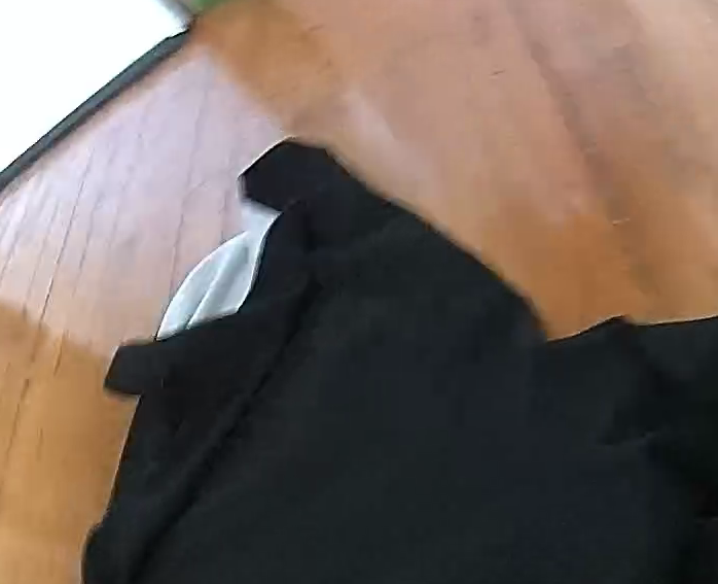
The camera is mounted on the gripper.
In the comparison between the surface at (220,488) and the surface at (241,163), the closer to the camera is the surface at (220,488).
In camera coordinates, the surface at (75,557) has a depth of 57.7 cm.
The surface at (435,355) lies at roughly 43.7 cm from the camera.
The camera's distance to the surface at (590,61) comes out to 52.8 cm.
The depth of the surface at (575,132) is 49.2 cm.
